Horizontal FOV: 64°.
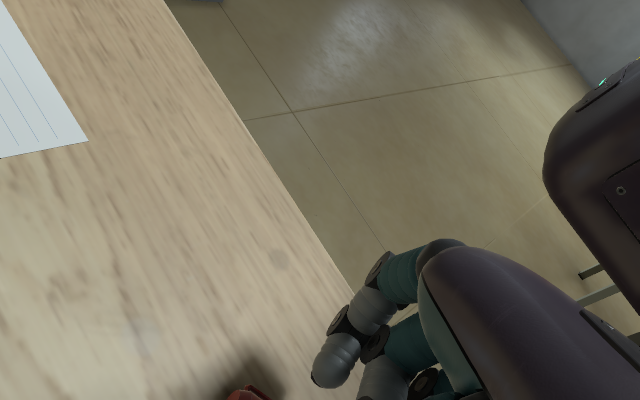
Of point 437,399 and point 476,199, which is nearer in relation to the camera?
point 437,399

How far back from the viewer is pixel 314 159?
70.02 inches

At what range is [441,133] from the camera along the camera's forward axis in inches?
97.84

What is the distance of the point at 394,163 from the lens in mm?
2080

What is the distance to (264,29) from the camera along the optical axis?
2031 millimetres

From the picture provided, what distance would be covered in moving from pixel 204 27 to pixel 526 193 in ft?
6.042

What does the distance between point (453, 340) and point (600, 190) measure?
0.552 feet

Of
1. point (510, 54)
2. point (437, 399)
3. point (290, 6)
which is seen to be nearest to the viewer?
point (437, 399)

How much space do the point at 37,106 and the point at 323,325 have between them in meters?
0.155

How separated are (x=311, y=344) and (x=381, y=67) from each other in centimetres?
237.4

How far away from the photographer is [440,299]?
117 mm

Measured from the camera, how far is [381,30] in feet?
8.900

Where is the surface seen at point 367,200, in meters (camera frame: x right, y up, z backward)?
(0.170, -0.002, -1.836)

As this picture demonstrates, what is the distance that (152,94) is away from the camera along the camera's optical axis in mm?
253

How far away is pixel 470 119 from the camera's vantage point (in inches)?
109.90

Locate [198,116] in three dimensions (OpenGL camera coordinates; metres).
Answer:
(-0.062, 0.043, -0.264)

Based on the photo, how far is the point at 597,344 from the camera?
92 millimetres

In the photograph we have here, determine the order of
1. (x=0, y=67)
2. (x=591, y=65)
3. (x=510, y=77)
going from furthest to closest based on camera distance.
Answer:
(x=591, y=65) > (x=510, y=77) > (x=0, y=67)

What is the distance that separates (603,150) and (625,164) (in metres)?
0.011

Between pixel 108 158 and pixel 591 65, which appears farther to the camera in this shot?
pixel 591 65

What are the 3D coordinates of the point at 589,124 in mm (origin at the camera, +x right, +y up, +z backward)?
(132, 37, -252)

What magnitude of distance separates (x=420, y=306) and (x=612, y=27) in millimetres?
5612

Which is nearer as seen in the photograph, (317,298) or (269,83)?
(317,298)
